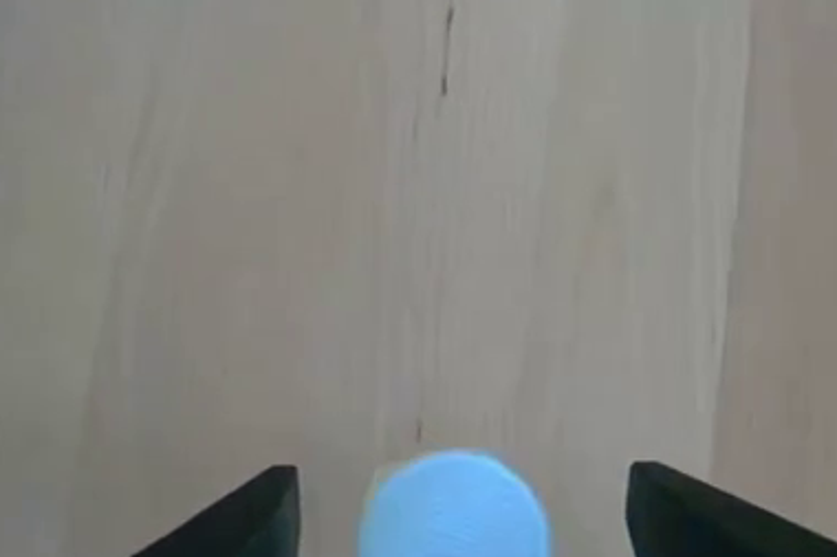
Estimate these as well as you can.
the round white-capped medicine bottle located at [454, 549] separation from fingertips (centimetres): 1.6
